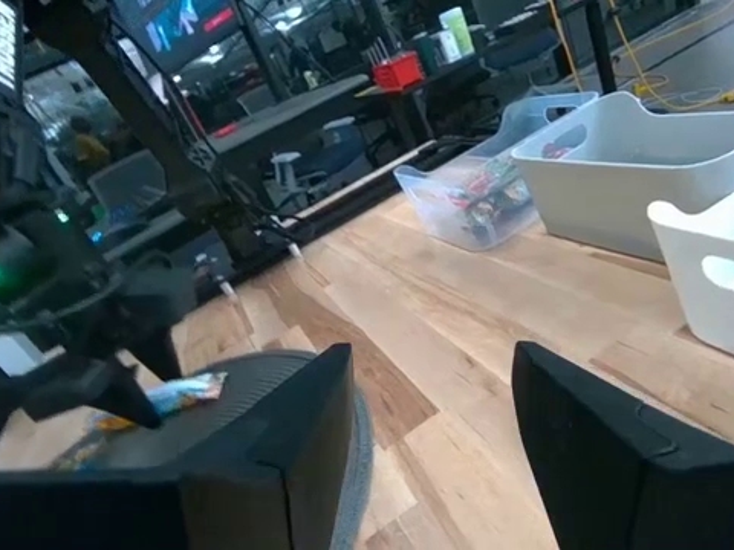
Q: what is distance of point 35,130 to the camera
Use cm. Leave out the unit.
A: 38.4
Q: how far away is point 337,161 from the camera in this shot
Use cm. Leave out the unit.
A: 347.0
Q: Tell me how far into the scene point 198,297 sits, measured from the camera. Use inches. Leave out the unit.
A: 27.5
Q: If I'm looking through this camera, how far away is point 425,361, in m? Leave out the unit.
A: 0.370
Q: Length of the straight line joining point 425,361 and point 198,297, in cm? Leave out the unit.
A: 43.2
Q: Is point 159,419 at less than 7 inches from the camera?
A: No
